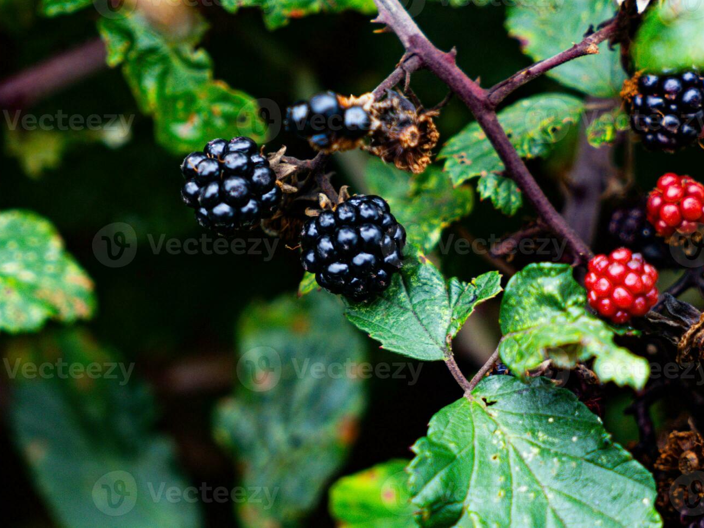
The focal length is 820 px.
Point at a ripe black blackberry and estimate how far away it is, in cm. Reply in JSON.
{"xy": [354, 247], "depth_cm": 13.8}
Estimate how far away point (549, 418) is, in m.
0.142
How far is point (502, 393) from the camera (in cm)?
14.6
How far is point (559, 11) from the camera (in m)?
0.190
